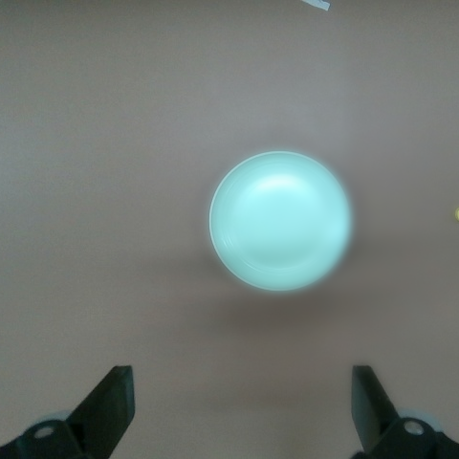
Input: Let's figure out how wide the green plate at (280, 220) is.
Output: 19.8 centimetres
